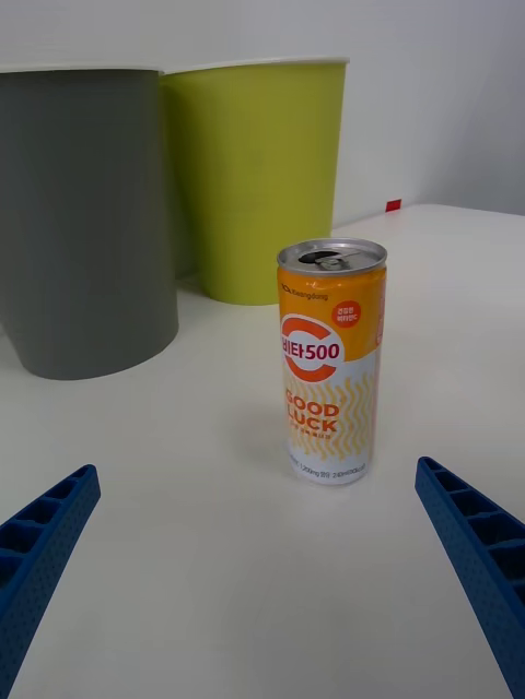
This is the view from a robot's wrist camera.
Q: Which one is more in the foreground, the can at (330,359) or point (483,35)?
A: The can at (330,359)
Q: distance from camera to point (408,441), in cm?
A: 27.7cm
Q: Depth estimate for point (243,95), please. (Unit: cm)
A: 36.3cm
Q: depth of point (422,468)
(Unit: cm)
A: 12.9cm
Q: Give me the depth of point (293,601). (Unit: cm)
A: 19.1cm
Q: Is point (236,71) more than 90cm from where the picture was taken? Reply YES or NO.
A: NO
